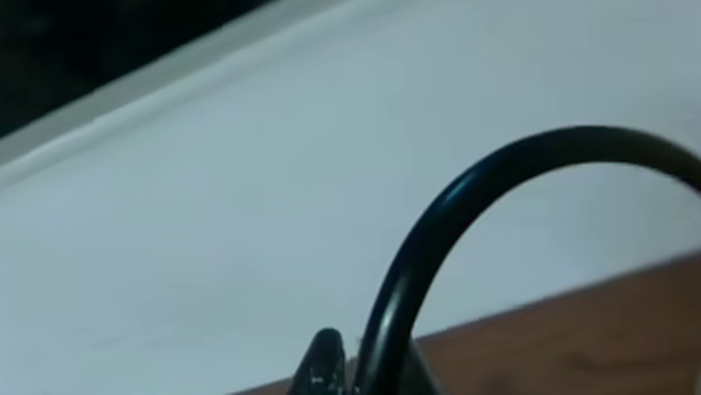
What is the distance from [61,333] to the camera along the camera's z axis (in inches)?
28.40

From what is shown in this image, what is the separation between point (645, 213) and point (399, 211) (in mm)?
229

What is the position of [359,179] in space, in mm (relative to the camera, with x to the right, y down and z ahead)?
(8, -17, 590)

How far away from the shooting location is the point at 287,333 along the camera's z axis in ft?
2.341

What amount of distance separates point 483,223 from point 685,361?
20.2 cm

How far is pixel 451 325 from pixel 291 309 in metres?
0.169

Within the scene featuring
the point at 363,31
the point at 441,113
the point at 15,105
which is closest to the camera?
the point at 363,31

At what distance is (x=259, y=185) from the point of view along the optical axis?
0.595 m

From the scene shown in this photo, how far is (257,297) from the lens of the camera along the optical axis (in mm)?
681

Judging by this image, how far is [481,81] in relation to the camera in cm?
52.7

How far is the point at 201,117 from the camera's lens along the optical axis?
0.552 m

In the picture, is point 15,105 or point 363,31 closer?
point 363,31

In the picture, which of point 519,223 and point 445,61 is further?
point 519,223

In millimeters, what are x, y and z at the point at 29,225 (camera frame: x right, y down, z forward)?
(-313, 27, 631)

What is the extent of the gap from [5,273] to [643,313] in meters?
0.626

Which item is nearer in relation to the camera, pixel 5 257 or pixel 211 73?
pixel 211 73

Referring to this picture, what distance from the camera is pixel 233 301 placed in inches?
26.98

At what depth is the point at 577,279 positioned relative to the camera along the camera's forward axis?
661 millimetres

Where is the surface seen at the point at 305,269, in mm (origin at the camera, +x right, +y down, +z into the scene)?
(-45, 71, 656)

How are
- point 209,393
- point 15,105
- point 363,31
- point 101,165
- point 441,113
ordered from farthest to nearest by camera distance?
point 15,105 > point 209,393 > point 101,165 > point 441,113 > point 363,31

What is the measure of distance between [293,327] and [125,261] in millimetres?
188

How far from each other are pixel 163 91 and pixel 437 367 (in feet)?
1.239

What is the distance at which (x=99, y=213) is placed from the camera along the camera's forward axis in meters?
0.618
